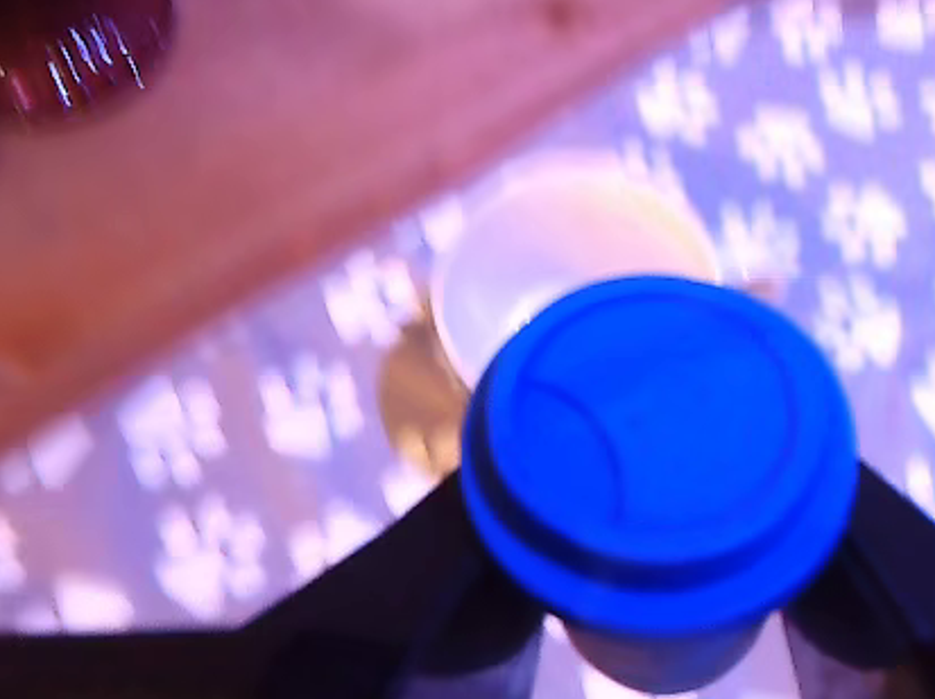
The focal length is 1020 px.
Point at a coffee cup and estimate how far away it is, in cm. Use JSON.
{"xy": [659, 449], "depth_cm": 8.5}
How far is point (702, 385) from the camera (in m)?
0.089
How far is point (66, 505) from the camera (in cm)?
32.4
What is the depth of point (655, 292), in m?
0.096
